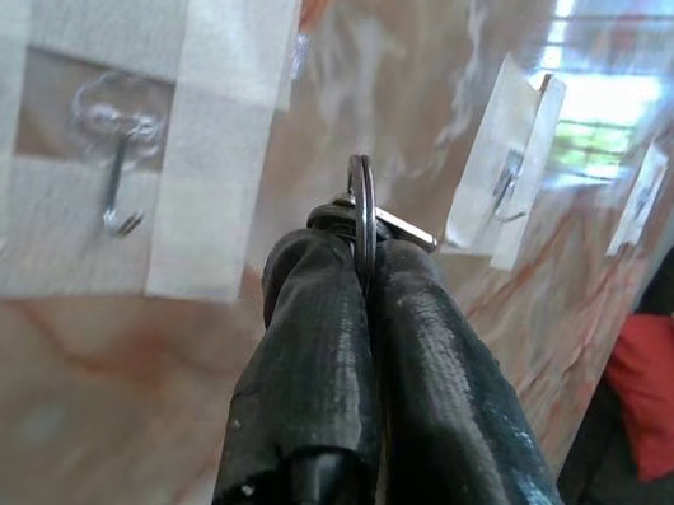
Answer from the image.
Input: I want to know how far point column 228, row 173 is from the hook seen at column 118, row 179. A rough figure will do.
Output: 3 centimetres
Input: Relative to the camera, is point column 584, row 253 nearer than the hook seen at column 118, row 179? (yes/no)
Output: No
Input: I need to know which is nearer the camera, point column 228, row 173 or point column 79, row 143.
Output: Point column 79, row 143
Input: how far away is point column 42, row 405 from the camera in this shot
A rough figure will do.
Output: 13 centimetres
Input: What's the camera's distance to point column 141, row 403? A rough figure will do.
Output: 15 centimetres
